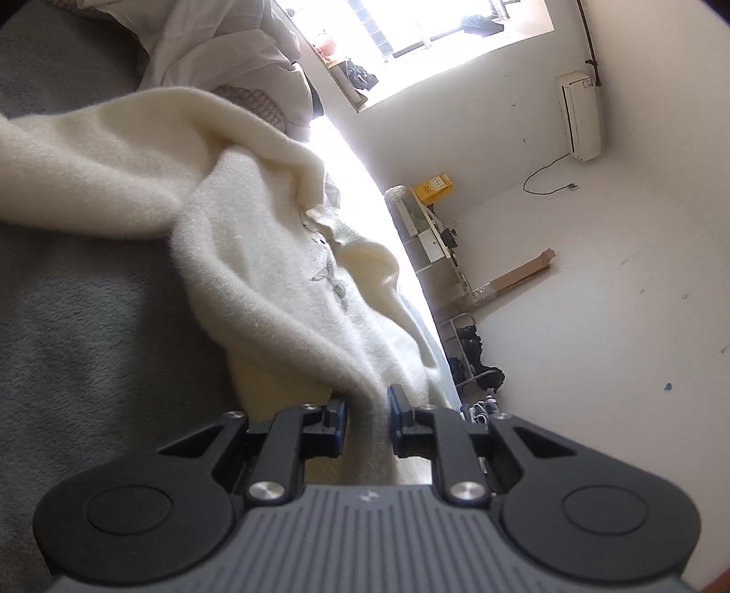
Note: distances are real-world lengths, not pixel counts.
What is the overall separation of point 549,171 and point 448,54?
134.0 cm

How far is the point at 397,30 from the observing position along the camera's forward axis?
2139mm

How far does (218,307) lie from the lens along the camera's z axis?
0.499ft

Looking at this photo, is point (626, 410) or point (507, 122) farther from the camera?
point (507, 122)

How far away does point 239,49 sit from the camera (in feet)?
1.046

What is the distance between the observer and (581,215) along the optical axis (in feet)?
7.250

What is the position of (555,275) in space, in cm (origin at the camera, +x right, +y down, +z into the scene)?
(129.3, -25.4, 210.8)

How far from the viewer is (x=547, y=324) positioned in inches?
78.18

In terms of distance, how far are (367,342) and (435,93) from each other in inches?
89.43

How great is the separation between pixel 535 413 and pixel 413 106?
7.020 ft

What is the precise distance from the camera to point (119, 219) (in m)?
0.160

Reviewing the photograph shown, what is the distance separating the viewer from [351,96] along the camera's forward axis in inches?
80.72

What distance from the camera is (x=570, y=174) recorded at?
242.7 centimetres

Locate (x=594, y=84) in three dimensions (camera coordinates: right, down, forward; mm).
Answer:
(1825, -1844, 1842)

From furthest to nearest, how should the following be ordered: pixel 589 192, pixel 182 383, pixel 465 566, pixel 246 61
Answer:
pixel 589 192 > pixel 246 61 > pixel 182 383 > pixel 465 566

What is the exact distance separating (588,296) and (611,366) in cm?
50.9

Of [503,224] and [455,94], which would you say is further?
[503,224]

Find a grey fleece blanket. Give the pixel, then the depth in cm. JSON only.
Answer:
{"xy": [91, 329], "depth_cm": 13.7}

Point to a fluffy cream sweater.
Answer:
(255, 255)
